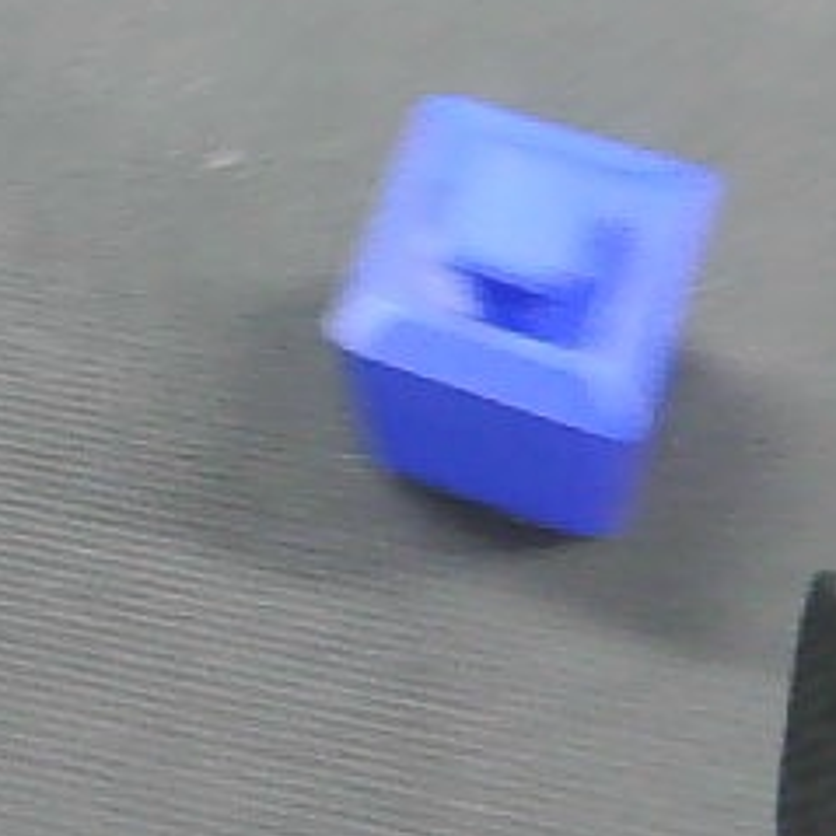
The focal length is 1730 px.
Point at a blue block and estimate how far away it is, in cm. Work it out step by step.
Pixel: (505, 316)
Edge pixels: (355, 269), (671, 360)
Span in pixels = sqrt((671 - 355)^2 + (360 - 269)^2) = 329 px
Actual span: about 5.0 cm
Distance from the camera = focal length * actual span / span in pixels = 1730 * 5.0 / 329 = 26.3 cm
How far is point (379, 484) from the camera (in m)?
0.33
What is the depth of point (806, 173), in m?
0.34
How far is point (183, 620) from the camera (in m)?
0.32
